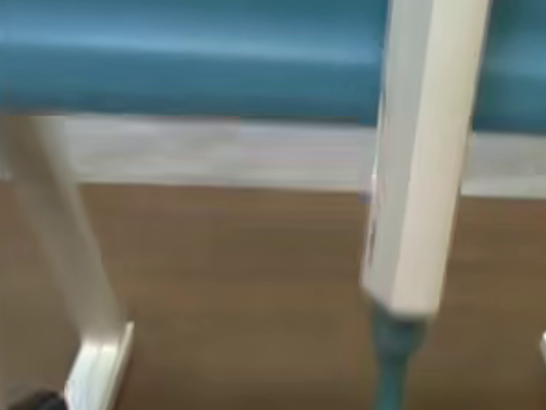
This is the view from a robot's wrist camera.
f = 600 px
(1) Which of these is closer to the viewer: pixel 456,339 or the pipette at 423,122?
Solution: The pipette at 423,122 is nearer the lens.
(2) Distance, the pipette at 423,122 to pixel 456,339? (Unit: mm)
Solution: Just about 290mm.
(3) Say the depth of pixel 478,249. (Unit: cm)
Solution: Approximately 47.4cm.
